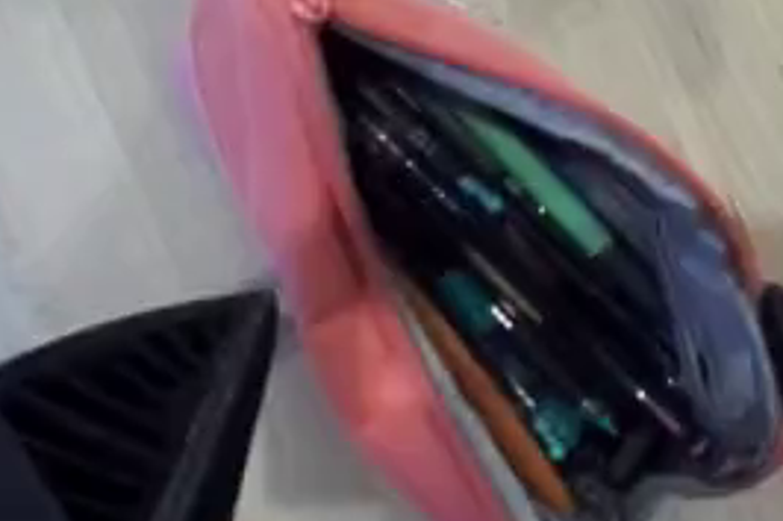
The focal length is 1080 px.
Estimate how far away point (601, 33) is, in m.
0.366
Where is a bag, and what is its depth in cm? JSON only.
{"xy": [310, 1], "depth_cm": 26.4}
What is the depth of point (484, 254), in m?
0.331
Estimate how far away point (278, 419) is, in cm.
36.3
